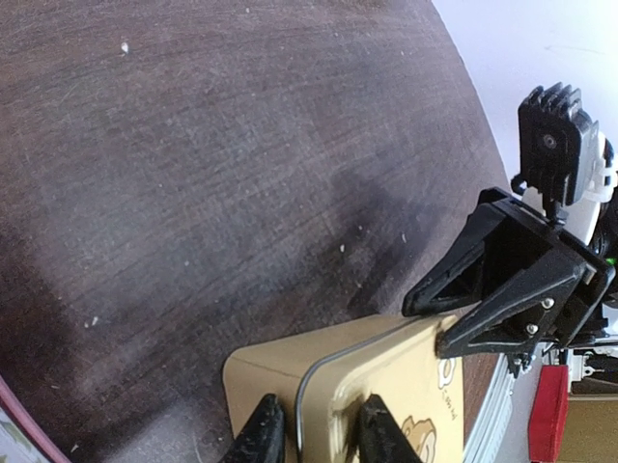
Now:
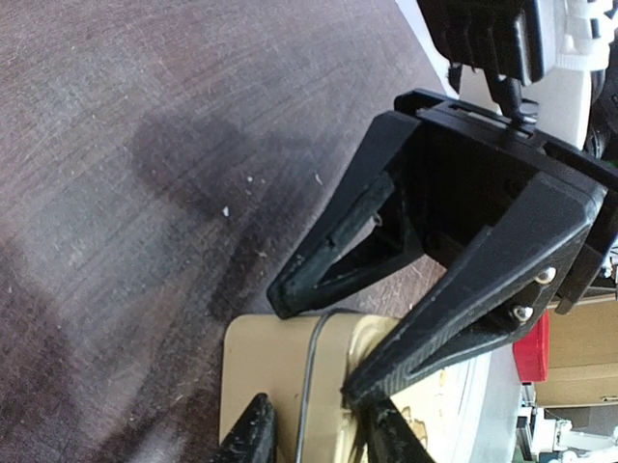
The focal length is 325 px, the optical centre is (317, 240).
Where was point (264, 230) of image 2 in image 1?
[364, 268]
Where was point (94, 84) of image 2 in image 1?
[267, 128]
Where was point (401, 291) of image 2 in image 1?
hidden
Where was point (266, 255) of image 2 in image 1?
[362, 287]
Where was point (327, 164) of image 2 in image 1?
[411, 227]
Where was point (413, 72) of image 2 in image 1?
[482, 156]
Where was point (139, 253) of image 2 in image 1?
[283, 263]
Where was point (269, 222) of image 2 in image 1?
[368, 263]
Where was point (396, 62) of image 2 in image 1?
[469, 145]
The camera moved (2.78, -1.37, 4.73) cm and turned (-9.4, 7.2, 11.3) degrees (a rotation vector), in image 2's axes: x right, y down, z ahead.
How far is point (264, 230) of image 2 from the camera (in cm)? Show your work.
In image 1: (364, 268)
Lens distortion: small
With the camera's turn undone = (364, 268) rotated by (9.4, -7.2, -11.3) degrees = (322, 209)
Parallax in x = 322 − 264 = 58 px
Pixels from centre = 322 − 317 = 5 px
Depth = (focal length × move right − pixels from centre × move ahead) / parallax = (325 × 2.78 − 5 × 4.73) / 58 = (903.5 − 23.65) / 58 = 879.85 / 58 = 15.2 cm
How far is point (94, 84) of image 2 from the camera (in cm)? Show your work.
In image 1: (267, 128)
Lens distortion: too large to triangulate
Estimated depth ≈ 9.4 cm
